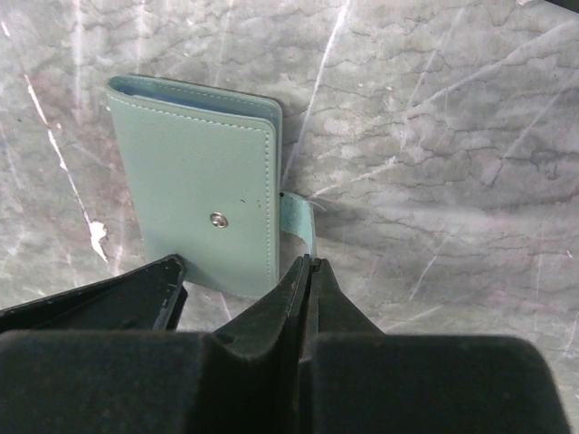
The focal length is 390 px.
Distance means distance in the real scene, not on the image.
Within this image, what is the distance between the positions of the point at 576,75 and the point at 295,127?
3.93 inches

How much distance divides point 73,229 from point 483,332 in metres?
0.243

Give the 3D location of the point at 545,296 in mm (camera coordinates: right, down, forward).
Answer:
(112, 35, 161)

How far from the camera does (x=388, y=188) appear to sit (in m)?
0.161

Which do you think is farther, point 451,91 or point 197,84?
point 197,84

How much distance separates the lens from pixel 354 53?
13.7cm

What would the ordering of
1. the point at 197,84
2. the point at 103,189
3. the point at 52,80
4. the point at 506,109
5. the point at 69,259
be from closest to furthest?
1. the point at 506,109
2. the point at 197,84
3. the point at 52,80
4. the point at 103,189
5. the point at 69,259

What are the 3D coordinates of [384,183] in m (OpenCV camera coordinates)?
(0.040, -0.014, 0.160)

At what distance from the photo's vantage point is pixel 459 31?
121 mm

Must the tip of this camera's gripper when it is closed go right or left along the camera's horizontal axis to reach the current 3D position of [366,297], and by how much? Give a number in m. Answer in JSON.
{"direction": "right", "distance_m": 0.031}

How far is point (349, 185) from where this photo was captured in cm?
16.7

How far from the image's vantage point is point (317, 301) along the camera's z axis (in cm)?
9.6

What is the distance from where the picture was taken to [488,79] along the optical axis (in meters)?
0.125

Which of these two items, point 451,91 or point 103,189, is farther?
point 103,189

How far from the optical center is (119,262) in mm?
257

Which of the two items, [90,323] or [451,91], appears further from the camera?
[90,323]

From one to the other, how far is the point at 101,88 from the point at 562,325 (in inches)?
9.26

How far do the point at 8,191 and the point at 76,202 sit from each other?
0.168 ft

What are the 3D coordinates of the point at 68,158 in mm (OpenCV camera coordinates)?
(-117, -31, 220)

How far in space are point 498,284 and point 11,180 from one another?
275 millimetres

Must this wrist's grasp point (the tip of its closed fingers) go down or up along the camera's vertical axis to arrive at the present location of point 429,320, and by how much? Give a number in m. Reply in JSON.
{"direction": "down", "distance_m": 0.034}

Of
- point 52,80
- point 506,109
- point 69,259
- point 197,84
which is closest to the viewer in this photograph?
point 506,109

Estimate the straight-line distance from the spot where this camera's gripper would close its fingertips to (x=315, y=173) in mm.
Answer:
42

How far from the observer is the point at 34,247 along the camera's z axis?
281 mm

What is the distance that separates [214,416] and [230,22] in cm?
14.3

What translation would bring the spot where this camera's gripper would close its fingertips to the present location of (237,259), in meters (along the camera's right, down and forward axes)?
(-0.034, 0.003, 0.046)

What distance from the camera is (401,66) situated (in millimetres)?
133
